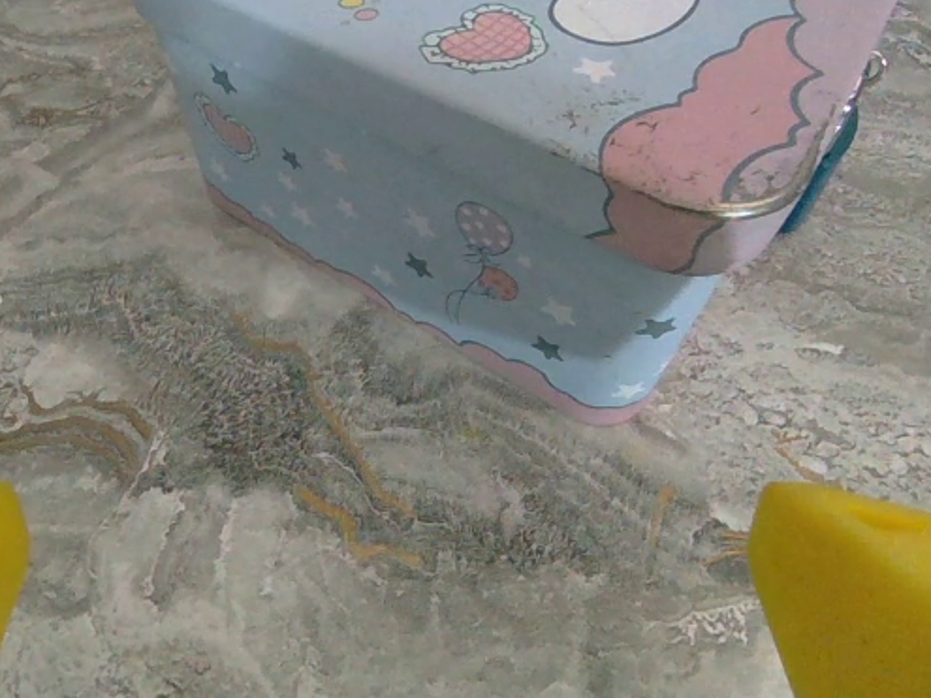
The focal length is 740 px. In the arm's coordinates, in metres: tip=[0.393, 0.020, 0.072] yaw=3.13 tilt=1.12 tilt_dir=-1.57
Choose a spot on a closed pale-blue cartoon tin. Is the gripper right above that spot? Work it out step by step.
Closed pale-blue cartoon tin: at (516, 115)
Going straight down, the gripper lands at: (393, 622)
Gap right in the picture: about 0.020 m
Gap up in the picture: about 0.050 m
Picture right, in the arm's axes = (cos(yaw), sin(yaw)) = (cos(3.13), sin(3.13)) = (-1.000, 0.012)
Picture up, in the arm's axes = (-sin(yaw), cos(yaw)) = (-0.012, -1.000)
Move = gap right * picture right + gap up * picture up = 0.020 * (-1.000, 0.012) + 0.050 * (-0.012, -1.000) = (-0.021, -0.050) m
Target = tip + move = (0.393, 0.020) + (-0.021, -0.050) = (0.372, -0.030) m
Length of the move = sqrt((-0.021)^2 + (-0.050)^2) = 0.054 m
Lined up (within 0.02 m)? 0.054 >= 0.02, so no
